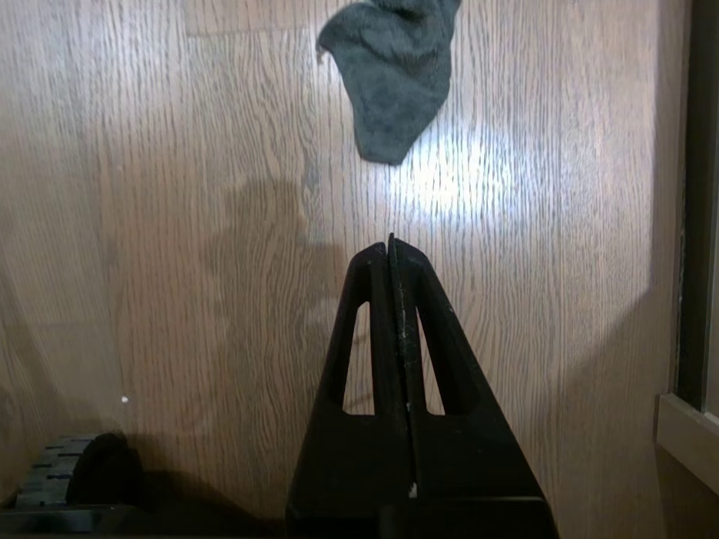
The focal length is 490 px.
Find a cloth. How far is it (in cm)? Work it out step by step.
Position in the image: (392, 77)
Edge pixels: (339, 71), (449, 86)
Size in the image = √((449 - 339)² + (86 - 71)²) = 111 px
Actual size ≈ 11.4 cm
Distance from the camera = focal length × actual size / size in the image = 490 × 11.4 / 111 = 50.3 cm
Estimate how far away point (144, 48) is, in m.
0.514
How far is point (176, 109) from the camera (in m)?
0.521
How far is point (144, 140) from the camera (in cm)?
52.8
